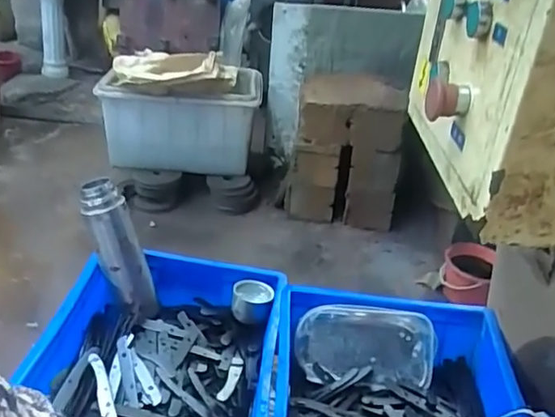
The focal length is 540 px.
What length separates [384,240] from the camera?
2.335 meters

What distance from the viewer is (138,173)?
7.702ft

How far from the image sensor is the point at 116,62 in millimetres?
2184

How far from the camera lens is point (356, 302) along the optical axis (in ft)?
2.605

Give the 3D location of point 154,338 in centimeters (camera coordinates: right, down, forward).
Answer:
(-17.7, 18.6, 76.0)

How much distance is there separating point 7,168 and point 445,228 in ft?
6.926

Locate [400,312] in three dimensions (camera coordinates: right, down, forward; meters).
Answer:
(0.177, 0.150, 0.781)

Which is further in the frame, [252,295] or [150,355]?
[252,295]

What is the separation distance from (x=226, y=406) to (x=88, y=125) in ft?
7.805

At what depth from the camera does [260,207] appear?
2.423m

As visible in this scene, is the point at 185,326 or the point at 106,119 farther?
the point at 106,119

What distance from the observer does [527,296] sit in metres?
0.696

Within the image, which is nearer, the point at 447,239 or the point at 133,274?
the point at 133,274

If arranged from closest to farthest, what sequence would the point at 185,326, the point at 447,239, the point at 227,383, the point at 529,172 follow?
the point at 529,172 → the point at 227,383 → the point at 185,326 → the point at 447,239

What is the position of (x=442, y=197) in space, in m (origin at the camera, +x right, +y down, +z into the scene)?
(0.852, -0.054, 2.832)

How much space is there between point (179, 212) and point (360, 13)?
114.1 centimetres

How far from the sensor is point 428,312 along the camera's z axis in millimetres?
801

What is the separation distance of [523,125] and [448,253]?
174.8cm

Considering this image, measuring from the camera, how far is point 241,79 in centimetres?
260.1

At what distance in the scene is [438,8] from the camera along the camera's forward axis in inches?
24.62

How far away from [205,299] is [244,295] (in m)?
0.080

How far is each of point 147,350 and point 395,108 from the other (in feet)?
5.278

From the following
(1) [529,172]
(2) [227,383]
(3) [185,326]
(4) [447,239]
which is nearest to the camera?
(1) [529,172]
